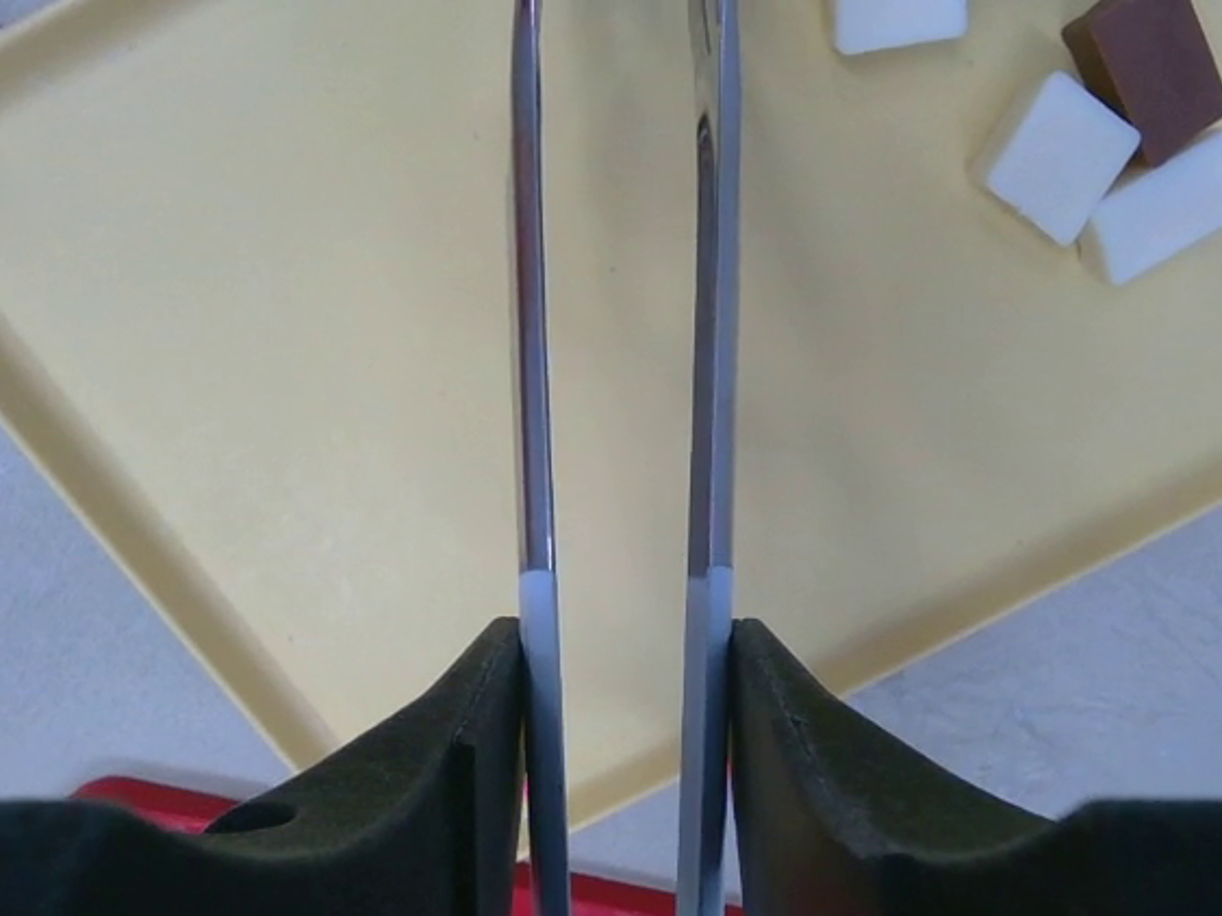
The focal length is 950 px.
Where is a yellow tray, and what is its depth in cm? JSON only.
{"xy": [189, 179], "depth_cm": 19.3}
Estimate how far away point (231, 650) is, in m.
0.23
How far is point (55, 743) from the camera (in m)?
0.24
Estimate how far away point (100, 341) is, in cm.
20.2
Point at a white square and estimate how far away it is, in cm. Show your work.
Pixel: (1051, 161)
Endpoints: (1005, 119), (1107, 190)
Span in pixels = sqrt((1107 - 1005)^2 + (190 - 119)^2) = 124 px
Actual span: about 2.8 cm
Depth = focal length * actual span / span in pixels = 950 * 2.8 / 124 = 21.5 cm
